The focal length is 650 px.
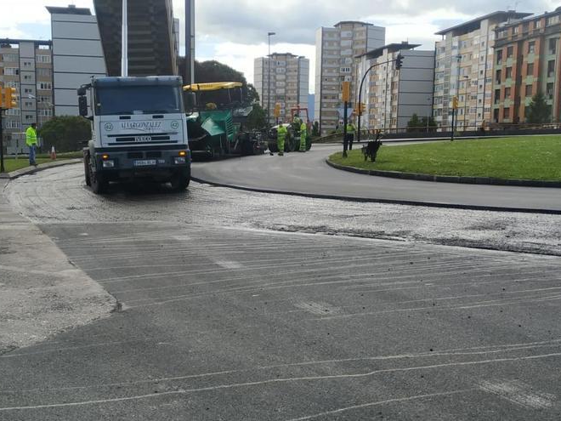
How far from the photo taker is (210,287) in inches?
251

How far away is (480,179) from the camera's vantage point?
60.8 ft

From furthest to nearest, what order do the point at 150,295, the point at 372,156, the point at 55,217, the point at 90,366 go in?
the point at 372,156 > the point at 55,217 > the point at 150,295 > the point at 90,366

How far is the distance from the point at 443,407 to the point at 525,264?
14.7 feet

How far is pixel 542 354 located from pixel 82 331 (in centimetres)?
341

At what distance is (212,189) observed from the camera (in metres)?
17.3

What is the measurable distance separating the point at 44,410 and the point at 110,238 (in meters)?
6.11

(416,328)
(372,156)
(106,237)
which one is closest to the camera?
(416,328)

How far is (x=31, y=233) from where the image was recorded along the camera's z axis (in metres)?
10.1

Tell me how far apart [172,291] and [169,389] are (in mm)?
2436

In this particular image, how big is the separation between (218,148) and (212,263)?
22337 mm

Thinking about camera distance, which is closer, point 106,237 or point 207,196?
point 106,237

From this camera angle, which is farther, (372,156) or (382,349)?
(372,156)

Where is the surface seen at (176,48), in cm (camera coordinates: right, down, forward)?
(-473, -737, 2928)

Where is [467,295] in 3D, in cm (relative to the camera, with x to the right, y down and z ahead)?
(176, 80, 608)

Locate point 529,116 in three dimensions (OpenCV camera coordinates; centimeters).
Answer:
(2868, -1079, 7444)

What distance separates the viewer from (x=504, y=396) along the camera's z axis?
3.74 metres

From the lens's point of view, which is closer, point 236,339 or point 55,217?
point 236,339

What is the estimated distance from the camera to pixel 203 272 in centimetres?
709

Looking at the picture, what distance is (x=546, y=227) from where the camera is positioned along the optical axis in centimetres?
1050

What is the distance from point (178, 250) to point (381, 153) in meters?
23.9

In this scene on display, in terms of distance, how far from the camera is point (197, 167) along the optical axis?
25015 mm

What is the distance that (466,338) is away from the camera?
15.7ft
